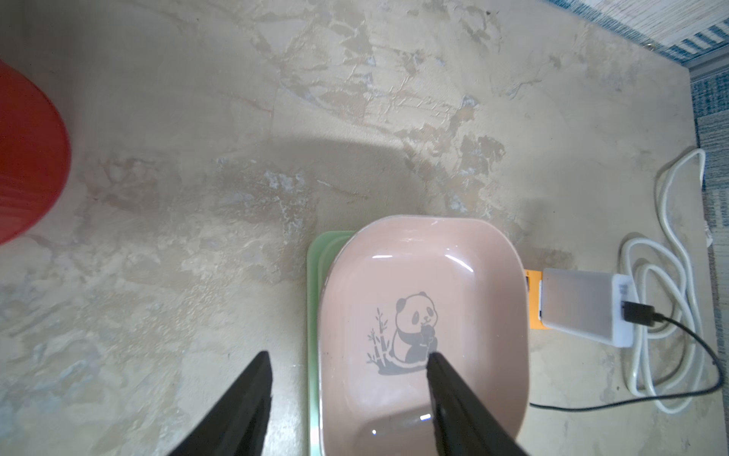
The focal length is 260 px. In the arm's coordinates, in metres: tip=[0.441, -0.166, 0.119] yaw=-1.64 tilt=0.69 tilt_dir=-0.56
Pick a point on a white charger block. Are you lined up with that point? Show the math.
White charger block: at (583, 296)
Going straight down, the gripper lands at: (305, 312)
Error right in the image ≈ 0.223 m
Error up in the image ≈ 0.004 m
Image right, in the arm's axes = (cos(yaw), sin(yaw)) = (cos(-1.64), sin(-1.64)) = (-0.069, -0.998)
Image up, in the arm's axes = (-sin(yaw), cos(yaw)) = (0.998, -0.069)
Move = error right · image right + error up · image up = 0.223 · (-0.069, -0.998) + 0.004 · (0.998, -0.069) = (-0.011, -0.223) m
Target = tip + move = (0.441, -0.166) + (-0.011, -0.223) = (0.430, -0.389) m
Length of the move = √((-0.011)² + (-0.223)²) = 0.223 m
Lined up (within 0.02 m)? 0.223 ≥ 0.02, so no
